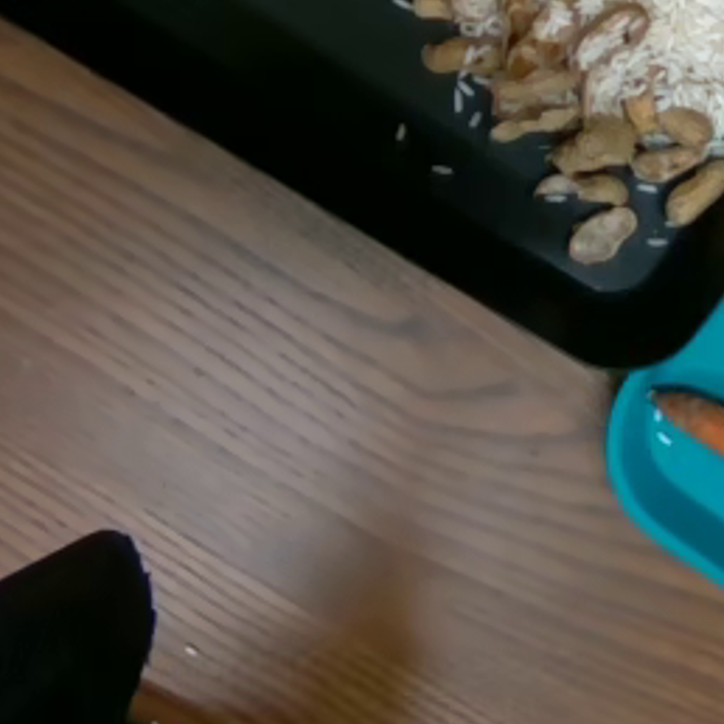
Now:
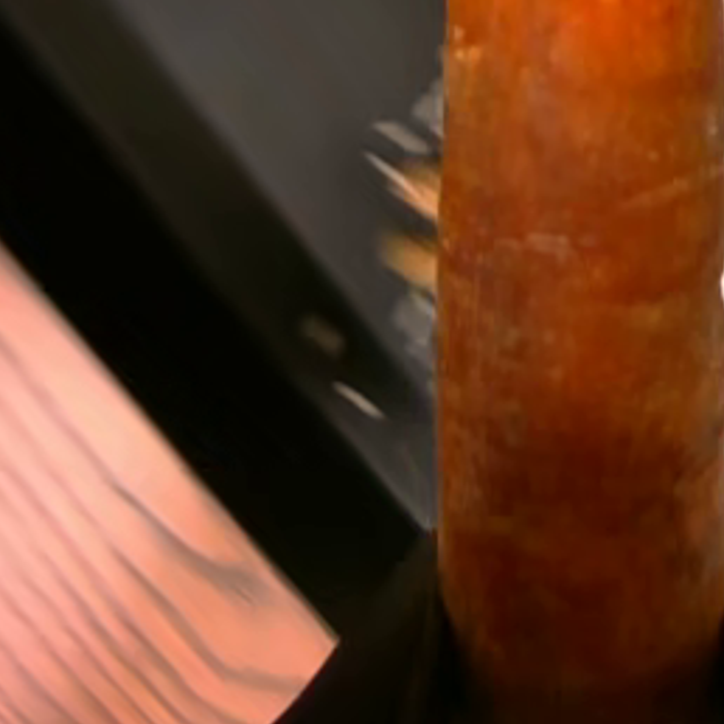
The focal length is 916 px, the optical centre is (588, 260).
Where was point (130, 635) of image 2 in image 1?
[358, 389]
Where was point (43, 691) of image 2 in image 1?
[318, 447]
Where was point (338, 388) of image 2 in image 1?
[424, 166]
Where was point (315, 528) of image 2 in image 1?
[445, 256]
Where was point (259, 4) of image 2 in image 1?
out of view
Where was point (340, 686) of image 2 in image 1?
on the gripper
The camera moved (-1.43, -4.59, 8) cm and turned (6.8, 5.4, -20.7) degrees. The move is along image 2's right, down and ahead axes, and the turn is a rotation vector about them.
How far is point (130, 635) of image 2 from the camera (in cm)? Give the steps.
In image 1: (358, 389)
Lens distortion: small
Without the rotation = (358, 389) rotated by (-6.8, -5.4, 20.7) degrees = (207, 395)
Shift in y = 395 - 635 = -240 px
Pixels from centre = 395 - 260 = 135 px
Depth = (focal length · move down - pixels from centre · move ahead) / shift = (916 · (-4.59) - 135 · 8) / (-240) = (-4204.44 - 1080) / (-240) = -5284.44 / (-240) = 22.0 cm
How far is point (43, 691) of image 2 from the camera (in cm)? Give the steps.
In image 1: (318, 447)
Lens distortion: too large to triangulate
Estimated depth ≈ 21.7 cm
